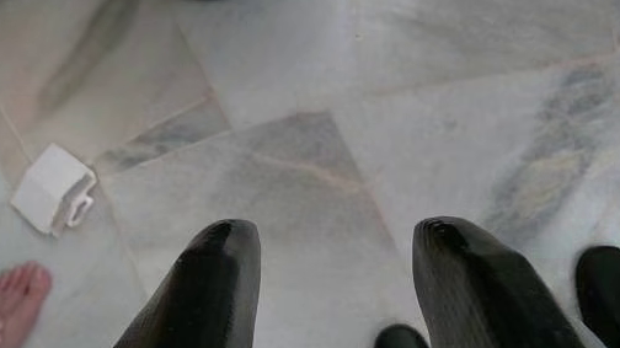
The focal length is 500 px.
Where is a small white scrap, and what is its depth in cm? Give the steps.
Pixel: (52, 188)
Edge pixels: (31, 225), (79, 161)
Size in pixels = sqrt((79 - 31)**2 + (225 - 161)**2) = 80 px
True size ~ 11.0 cm
Depth = focal length * true size / size in pixels = 500 * 11.0 / 80 = 68.8 cm
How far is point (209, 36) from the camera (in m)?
0.685
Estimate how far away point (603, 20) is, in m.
0.623
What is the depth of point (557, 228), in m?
0.608
